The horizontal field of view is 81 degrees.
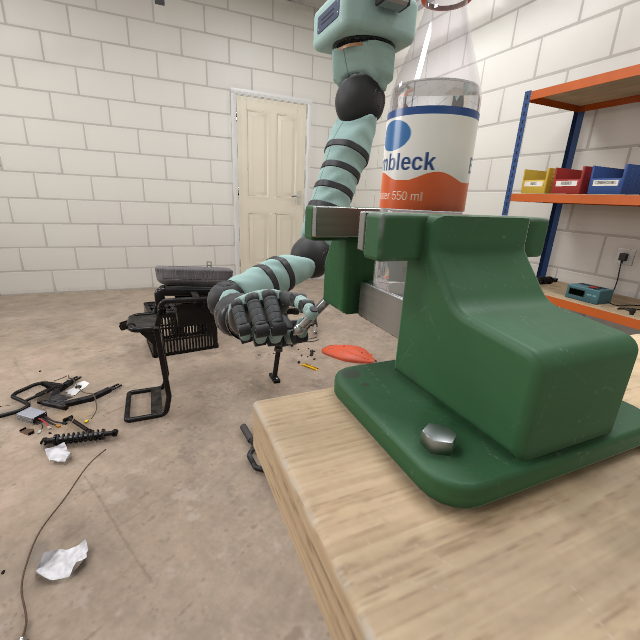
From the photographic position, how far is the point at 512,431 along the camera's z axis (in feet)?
0.590

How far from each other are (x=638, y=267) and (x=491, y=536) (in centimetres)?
241.2

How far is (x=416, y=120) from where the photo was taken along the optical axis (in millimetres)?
243

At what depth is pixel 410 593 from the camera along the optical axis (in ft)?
0.434

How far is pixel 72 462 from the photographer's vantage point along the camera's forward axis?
1.457 metres

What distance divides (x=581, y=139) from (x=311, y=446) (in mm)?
2684

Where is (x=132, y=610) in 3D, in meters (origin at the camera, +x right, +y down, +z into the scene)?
(-0.483, 0.749, 0.957)

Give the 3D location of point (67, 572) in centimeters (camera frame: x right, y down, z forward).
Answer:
(-70.8, 70.8, 104.1)

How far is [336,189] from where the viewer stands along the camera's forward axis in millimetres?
822

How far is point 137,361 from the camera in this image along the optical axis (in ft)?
7.650

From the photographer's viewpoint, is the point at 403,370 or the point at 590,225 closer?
the point at 403,370

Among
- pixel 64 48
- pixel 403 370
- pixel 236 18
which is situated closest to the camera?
pixel 403 370

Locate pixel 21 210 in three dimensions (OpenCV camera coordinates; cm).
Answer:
(-275.4, -101.0, 342.4)

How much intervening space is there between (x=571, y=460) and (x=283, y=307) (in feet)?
1.119

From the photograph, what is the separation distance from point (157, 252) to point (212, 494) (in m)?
3.276

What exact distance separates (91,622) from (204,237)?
368.6 centimetres

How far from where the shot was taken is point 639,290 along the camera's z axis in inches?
76.42

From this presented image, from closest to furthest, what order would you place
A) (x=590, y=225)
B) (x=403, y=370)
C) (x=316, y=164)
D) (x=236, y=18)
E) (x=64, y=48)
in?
(x=403, y=370) < (x=590, y=225) < (x=64, y=48) < (x=236, y=18) < (x=316, y=164)

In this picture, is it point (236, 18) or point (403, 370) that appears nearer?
point (403, 370)

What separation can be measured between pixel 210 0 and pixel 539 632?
473.4 cm

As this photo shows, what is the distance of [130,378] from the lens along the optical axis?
212.0 centimetres

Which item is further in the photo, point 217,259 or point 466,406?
point 217,259

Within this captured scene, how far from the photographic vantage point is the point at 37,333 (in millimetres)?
2695
